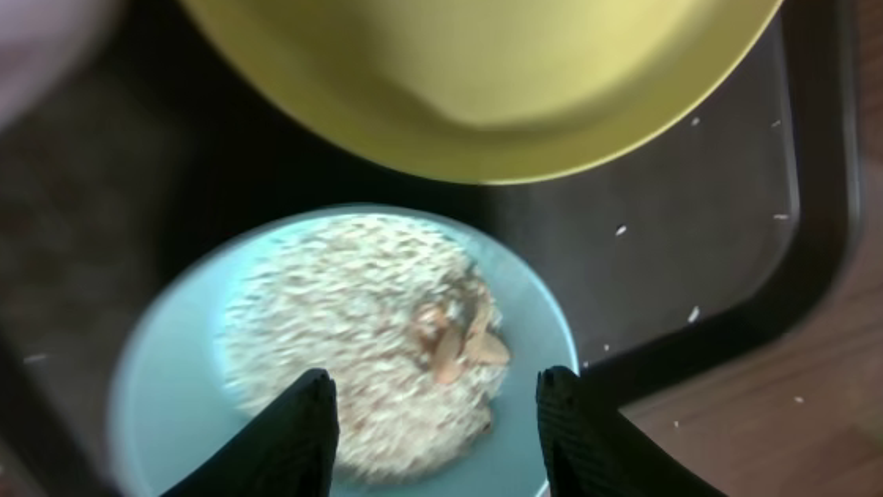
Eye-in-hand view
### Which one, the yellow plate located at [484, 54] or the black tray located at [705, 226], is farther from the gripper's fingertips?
The black tray

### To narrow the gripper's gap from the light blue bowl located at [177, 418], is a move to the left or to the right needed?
Left

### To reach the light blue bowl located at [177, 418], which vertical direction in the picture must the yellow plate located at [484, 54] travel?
Down

